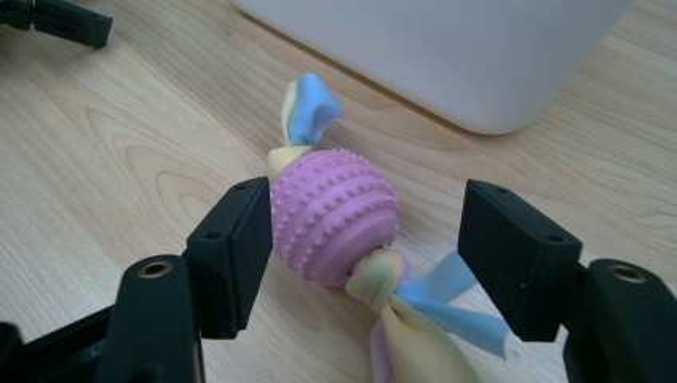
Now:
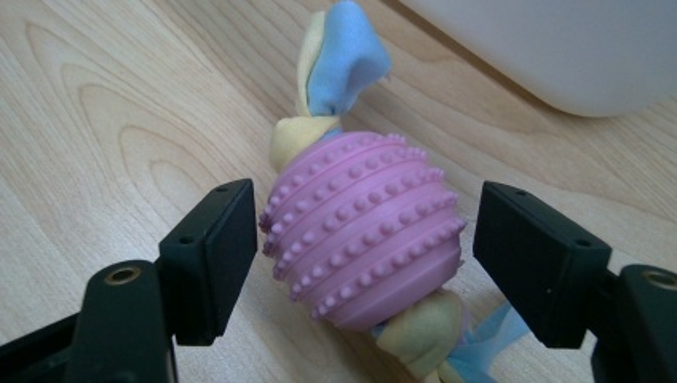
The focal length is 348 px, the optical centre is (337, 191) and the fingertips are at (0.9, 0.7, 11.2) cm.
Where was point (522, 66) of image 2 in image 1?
[441, 104]
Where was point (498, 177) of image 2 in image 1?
[437, 184]
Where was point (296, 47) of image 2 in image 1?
[279, 106]
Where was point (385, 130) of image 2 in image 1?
[344, 149]
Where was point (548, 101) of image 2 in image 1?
[465, 126]
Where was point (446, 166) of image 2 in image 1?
[396, 179]
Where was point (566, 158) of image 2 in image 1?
[485, 166]
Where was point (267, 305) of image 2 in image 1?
[269, 286]
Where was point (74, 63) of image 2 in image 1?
[121, 132]
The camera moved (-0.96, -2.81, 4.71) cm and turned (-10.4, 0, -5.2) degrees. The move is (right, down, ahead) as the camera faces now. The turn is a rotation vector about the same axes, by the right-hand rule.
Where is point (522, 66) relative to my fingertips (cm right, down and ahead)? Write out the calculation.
Same point in image 1: (441, 104)
Lens distortion: small
With the camera's turn undone = (441, 104) rotated by (10.4, 0, 5.2) degrees = (458, 44)
Parallax in x = 458 - 522 = -64 px
Pixels from centre = 458 - 337 = 121 px
Depth = (focal length * move right - pixels from centre * move ahead) / parallax = (348 * (-0.96) - 121 * 4.71) / (-64) = (-334.08 - 569.91) / (-64) = -903.99 / (-64) = 14.1 cm
Right of the camera = (x - centre x) * depth / focal length = (522 - 337) * 14.1 / 348 = 7.5 cm
Down from the camera = (y - centre y) * depth / focal length = (66 - 191) * 14.1 / 348 = -5.1 cm
From the fingertips = (right, down, depth) - fingertips = (7.5, -5.1, 14.1) - (0.9, 0.7, 11.2) = (6.6, -5.8, 2.9) cm
Between the fingers? no
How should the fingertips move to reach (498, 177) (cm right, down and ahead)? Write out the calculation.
Same point in image 1: (437, 184)
Lens distortion: small
With the camera's turn undone = (437, 184) rotated by (10.4, 0, 5.2) degrees = (442, 129)
Parallax in x = 442 - 498 = -56 px
Pixels from centre = 442 - 337 = 105 px
Depth = (focal length * move right - pixels from centre * move ahead) / parallax = (348 * (-0.96) - 105 * 4.71) / (-56) = (-334.08 - 494.55) / (-56) = -828.63 / (-56) = 14.8 cm
Right of the camera = (x - centre x) * depth / focal length = (498 - 337) * 14.8 / 348 = 6.8 cm
Down from the camera = (y - centre y) * depth / focal length = (177 - 191) * 14.8 / 348 = -0.6 cm
From the fingertips = (right, down, depth) - fingertips = (6.8, -0.6, 14.8) - (0.9, 0.7, 11.2) = (5.9, -1.3, 3.6) cm
Between the fingers? no
